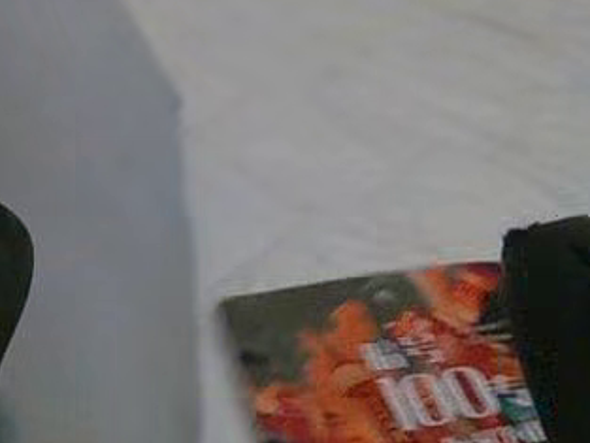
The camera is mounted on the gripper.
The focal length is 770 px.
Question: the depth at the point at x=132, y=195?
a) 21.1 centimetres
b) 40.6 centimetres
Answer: a)

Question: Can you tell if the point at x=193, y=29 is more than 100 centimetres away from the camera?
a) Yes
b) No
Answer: b)

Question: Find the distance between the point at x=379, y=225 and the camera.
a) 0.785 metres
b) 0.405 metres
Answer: b)

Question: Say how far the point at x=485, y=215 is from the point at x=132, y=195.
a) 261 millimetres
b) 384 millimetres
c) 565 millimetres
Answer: a)

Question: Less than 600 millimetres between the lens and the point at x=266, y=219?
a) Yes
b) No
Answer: a)

